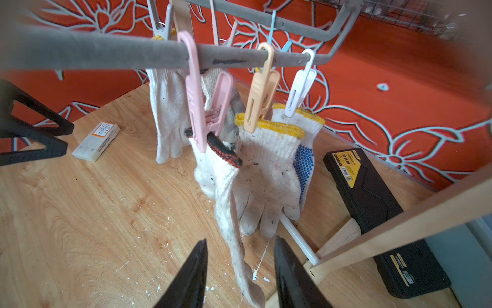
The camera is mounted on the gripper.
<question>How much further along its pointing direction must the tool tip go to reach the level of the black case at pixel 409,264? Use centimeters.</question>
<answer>10.8 cm.</answer>
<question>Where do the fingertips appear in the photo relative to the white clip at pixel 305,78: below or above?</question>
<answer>Below.</answer>
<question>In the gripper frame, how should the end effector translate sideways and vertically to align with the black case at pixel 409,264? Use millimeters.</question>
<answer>Right by 266 mm; down by 185 mm.</answer>
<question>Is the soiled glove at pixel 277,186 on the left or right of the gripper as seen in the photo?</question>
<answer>Right.</answer>
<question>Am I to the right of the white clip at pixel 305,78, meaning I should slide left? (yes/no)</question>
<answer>No.</answer>
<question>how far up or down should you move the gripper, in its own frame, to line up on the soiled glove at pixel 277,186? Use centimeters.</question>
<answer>Down by 6.0 cm.</answer>
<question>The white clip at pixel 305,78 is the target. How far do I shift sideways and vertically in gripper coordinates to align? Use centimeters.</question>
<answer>Right by 6.5 cm; up by 7.0 cm.</answer>
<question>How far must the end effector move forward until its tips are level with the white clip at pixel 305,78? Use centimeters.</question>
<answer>12.9 cm.</answer>
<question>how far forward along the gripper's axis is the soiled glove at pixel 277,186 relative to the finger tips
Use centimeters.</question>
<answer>13.0 cm.</answer>
